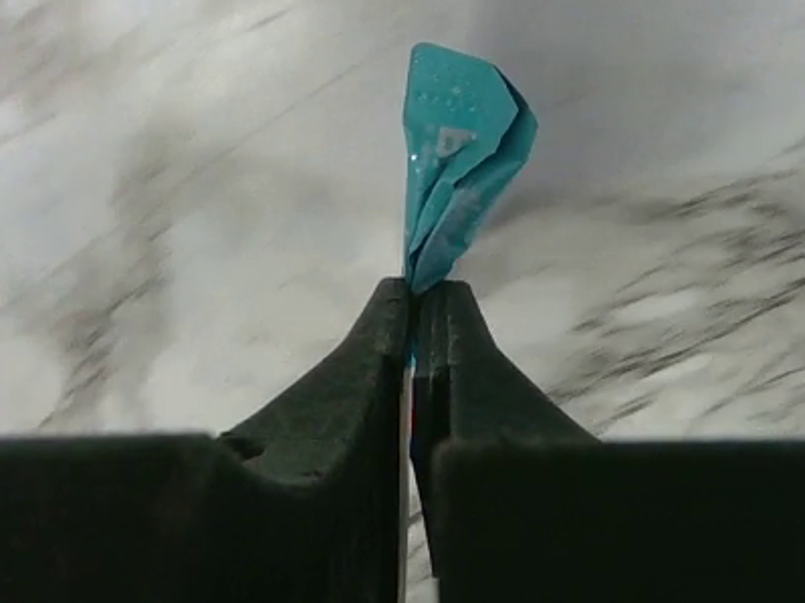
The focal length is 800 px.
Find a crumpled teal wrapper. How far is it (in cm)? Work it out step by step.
Location: (456, 164)
Edge pixels: (407, 168), (518, 169)
Span in pixels = √((518 - 407)² + (169 - 168)²) = 111 px
Actual span ≈ 1.7 cm
Depth = focal length · actual span / span in pixels = 800 · 1.7 / 111 = 12.3 cm
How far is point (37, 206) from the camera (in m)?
0.177
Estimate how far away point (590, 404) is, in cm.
18.2
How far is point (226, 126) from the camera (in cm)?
15.7
